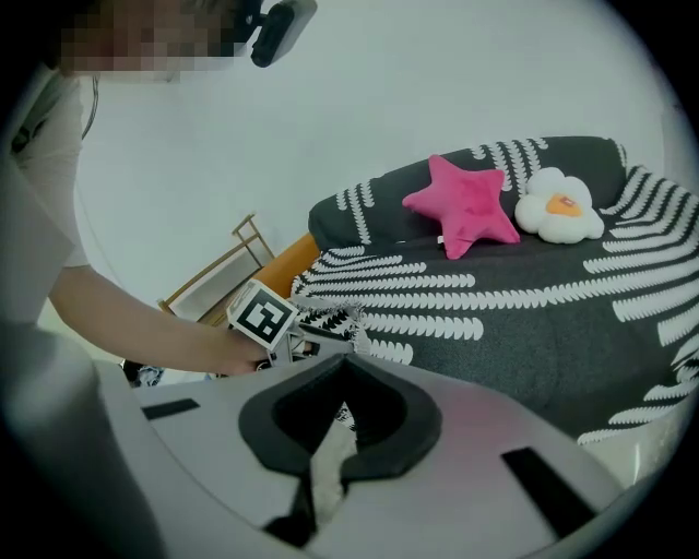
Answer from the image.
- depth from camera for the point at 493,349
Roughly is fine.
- around 21 centimetres
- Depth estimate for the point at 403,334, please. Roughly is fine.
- around 32 centimetres
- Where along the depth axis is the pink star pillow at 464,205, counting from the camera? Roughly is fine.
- around 39 centimetres
